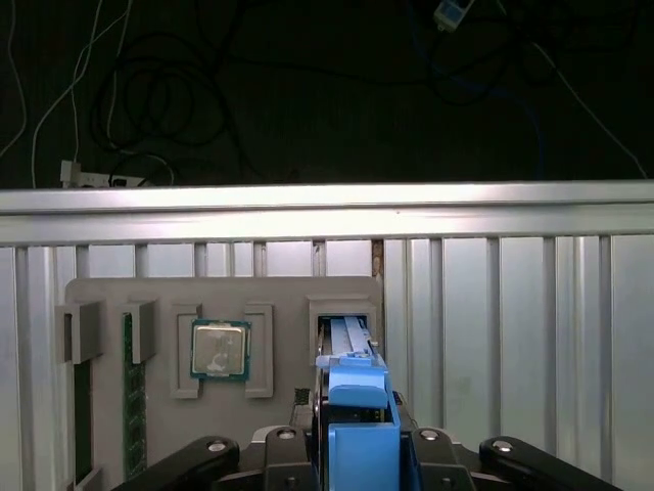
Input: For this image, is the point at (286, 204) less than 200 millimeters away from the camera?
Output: no
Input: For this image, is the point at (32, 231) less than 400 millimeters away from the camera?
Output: yes
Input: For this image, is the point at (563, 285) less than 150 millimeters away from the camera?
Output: no
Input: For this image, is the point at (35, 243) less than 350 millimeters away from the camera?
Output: yes
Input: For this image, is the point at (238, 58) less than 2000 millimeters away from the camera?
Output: yes
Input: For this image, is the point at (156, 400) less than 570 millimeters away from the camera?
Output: yes
